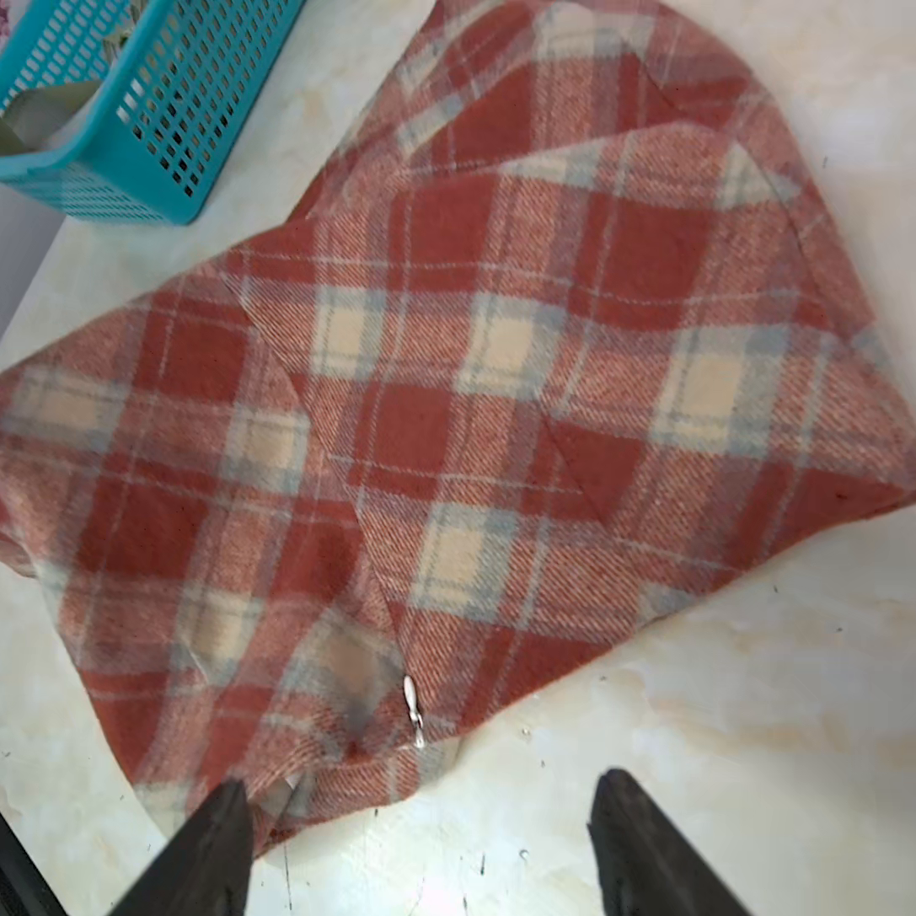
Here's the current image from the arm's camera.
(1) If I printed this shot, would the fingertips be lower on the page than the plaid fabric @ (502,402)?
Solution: yes
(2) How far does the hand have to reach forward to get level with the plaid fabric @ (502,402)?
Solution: 181 mm
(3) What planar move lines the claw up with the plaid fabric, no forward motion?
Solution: right by 32 mm, up by 8 mm
